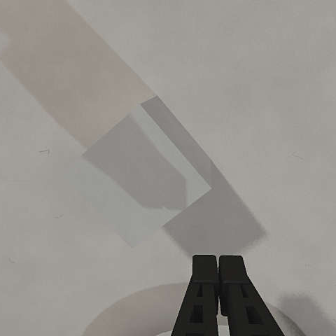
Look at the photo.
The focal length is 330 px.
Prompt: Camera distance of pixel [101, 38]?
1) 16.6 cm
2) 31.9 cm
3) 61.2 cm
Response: 1

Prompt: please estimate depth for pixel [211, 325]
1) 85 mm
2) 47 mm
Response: 1

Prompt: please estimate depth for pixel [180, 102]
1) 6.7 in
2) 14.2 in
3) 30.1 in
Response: 1

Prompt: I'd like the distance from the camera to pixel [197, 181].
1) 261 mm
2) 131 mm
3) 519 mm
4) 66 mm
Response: 2

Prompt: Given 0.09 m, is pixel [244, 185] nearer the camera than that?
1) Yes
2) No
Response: 2

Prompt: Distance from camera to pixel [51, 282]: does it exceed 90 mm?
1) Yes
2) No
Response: 1

